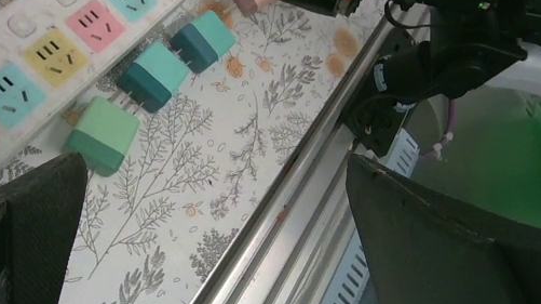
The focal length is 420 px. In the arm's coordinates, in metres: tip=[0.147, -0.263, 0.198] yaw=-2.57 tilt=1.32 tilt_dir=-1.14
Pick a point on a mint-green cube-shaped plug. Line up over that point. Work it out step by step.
Mint-green cube-shaped plug: pixel (103, 134)
Spot straight below the gripper: (88, 227)
Gap right in the picture ≈ -0.005 m (measured in the arm's xy plane; from this camera angle, the point appears right of the landing spot)
Gap up in the picture ≈ 0.061 m
Picture right, in the arm's axes = (cos(yaw), sin(yaw)) = (cos(-2.57), sin(-2.57)) = (-0.841, -0.541)
Picture up, in the arm's axes = (-sin(yaw), cos(yaw)) = (0.541, -0.841)
Move = gap right · picture right + gap up · picture up = -0.005 · (-0.841, -0.541) + 0.061 · (0.541, -0.841) = (0.037, -0.049) m
Goal = tip + move = (0.147, -0.263) + (0.037, -0.049) = (0.184, -0.312) m
Distance to move = √(0.037² + (-0.049)²) = 0.061 m
Already lined up (within 0.02 m)? 0.061 ≥ 0.02, so no
